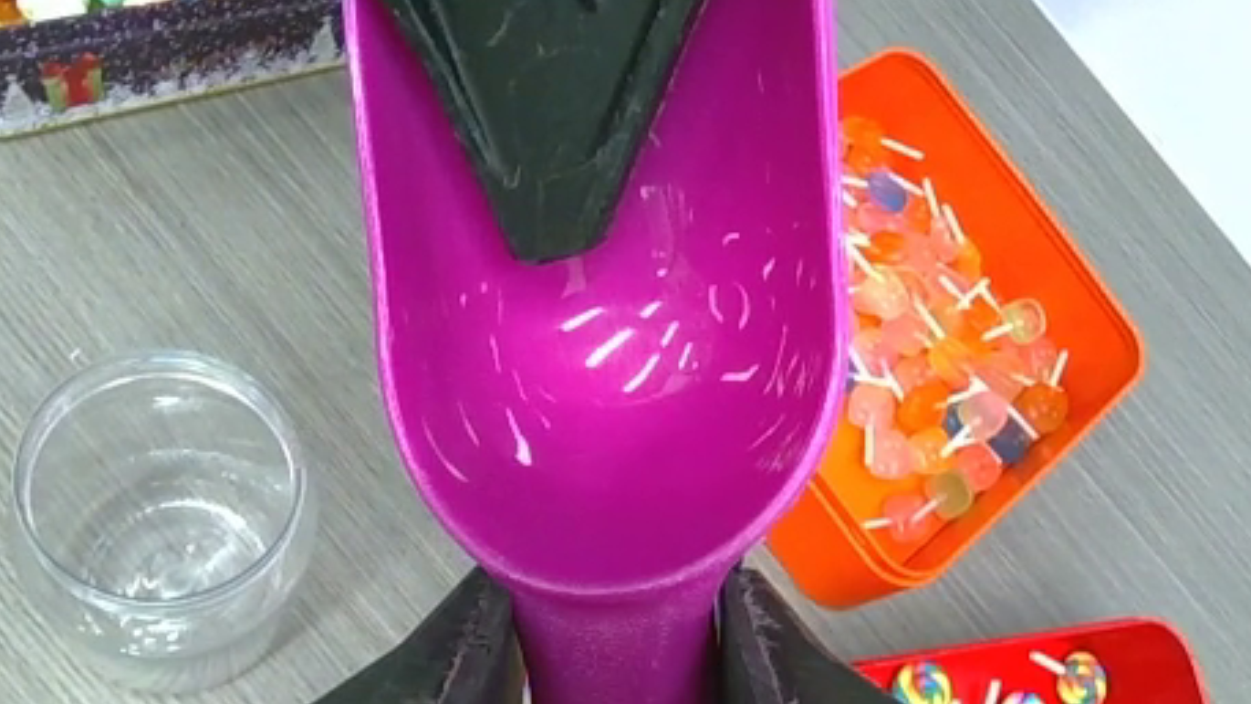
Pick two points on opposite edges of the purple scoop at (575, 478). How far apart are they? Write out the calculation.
True size ≈ 4.8 cm
Endpoints: (420, 488), (813, 465)
Size in pixels = √((813 - 420)² + (488 - 465)²) = 394 px
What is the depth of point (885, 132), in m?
0.506
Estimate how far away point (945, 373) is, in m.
0.483
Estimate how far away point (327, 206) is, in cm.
41.4
